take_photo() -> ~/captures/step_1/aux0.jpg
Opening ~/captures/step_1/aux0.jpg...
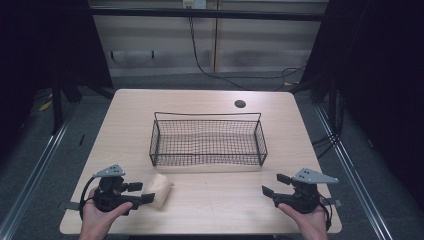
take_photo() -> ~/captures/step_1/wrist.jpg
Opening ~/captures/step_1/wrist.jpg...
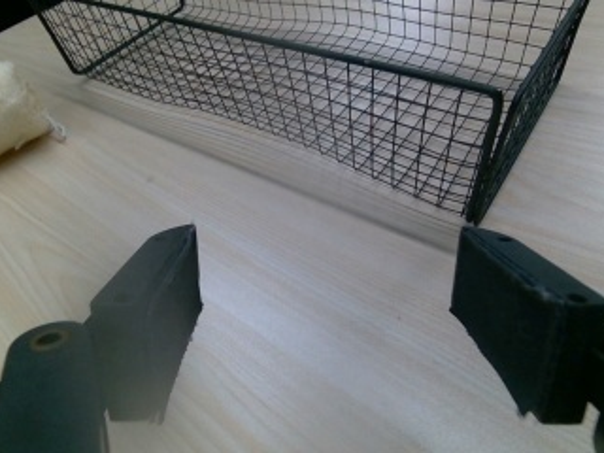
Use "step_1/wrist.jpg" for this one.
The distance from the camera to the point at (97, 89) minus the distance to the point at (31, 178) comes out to 7.1 centimetres.
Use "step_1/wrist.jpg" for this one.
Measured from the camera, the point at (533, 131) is 24.8 centimetres away.
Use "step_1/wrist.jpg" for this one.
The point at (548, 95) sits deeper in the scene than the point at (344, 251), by 4.8 centimetres.
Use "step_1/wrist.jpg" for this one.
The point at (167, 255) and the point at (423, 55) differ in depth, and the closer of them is the point at (167, 255).
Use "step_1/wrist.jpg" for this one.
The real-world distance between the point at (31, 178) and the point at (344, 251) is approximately 23.7 centimetres.
